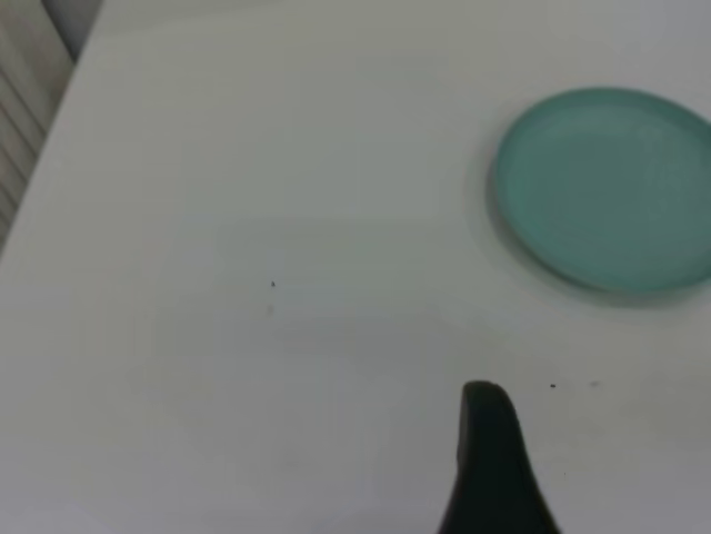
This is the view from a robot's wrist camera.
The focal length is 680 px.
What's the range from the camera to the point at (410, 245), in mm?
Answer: 516 mm.
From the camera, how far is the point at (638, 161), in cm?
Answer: 55.3 cm.
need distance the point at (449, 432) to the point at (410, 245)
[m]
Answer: 0.145 m.
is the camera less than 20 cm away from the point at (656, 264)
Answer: No.
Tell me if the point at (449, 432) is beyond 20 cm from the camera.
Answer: Yes.
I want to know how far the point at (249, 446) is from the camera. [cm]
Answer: 44.2 cm.
